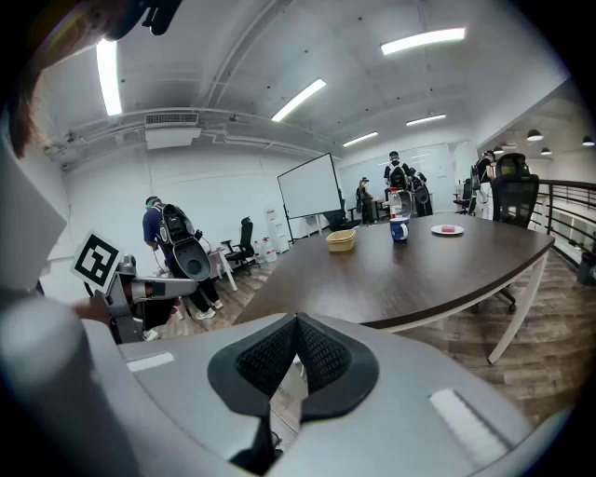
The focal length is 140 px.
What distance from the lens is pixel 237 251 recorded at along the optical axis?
3078 millimetres

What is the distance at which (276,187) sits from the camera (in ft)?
13.342

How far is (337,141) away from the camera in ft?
17.224

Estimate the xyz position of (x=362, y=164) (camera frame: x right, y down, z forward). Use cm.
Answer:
(261.5, -302.7, 502.6)

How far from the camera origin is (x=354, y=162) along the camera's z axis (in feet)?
17.157

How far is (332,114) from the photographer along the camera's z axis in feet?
12.635

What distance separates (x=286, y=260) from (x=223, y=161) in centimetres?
341.7

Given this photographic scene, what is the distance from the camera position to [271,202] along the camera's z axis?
154.57 inches

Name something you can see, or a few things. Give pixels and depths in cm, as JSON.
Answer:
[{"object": "container", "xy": [342, 241], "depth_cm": 58.6}]

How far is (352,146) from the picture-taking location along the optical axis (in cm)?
504.0

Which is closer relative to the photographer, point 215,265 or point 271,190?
point 215,265

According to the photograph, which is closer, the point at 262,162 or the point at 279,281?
the point at 279,281

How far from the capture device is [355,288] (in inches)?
13.10

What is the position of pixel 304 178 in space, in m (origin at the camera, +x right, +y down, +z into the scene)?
(0.113, -1.135, 2.505)

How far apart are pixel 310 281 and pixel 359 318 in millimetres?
205

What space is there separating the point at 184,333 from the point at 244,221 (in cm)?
235.9

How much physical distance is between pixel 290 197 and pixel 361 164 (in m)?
4.136

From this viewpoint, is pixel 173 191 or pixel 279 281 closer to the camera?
pixel 279 281
